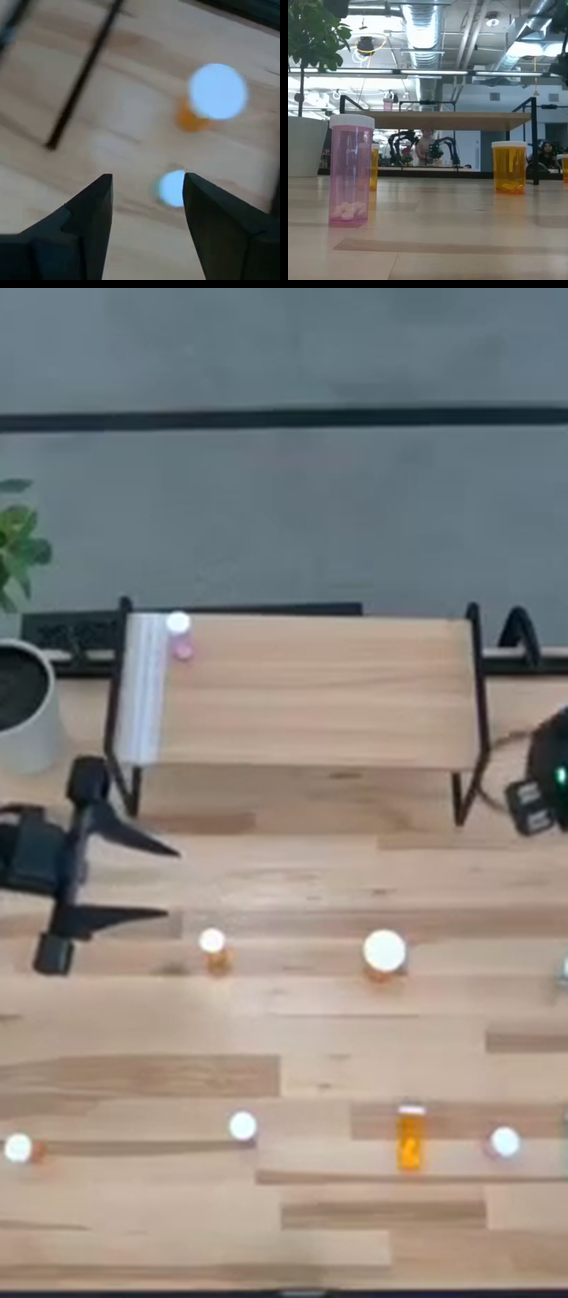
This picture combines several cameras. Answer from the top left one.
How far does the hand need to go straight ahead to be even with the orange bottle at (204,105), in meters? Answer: Approximately 0.094 m.
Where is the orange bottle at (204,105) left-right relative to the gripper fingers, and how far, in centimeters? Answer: Looks like 5.0 cm to the right.
